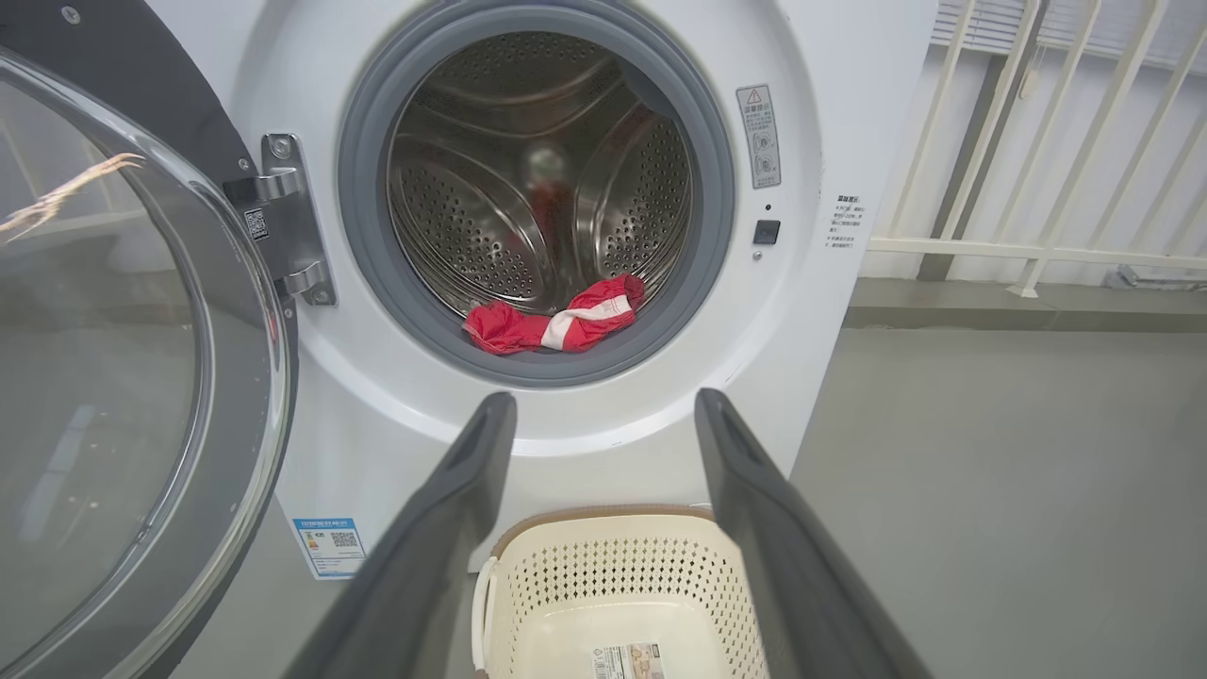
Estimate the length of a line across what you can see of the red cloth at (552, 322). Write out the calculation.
True size ~ 18.5 cm
Opposite edges: (472, 339), (640, 305)
Apparent size = sqrt((640 - 472)**2 + (339 - 305)**2) = 171 px
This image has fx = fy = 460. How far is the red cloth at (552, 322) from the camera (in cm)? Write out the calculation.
Distance from the camera = focal length * true size / apparent size = 460 * 18.5 / 171 = 49.8 cm
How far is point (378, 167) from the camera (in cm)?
36.9
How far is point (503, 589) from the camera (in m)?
0.500
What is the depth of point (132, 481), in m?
0.260
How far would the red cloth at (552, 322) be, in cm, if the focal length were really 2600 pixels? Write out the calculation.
Distance from the camera = focal length * true size / apparent size = 2600 * 18.5 / 171 = 281.3 cm
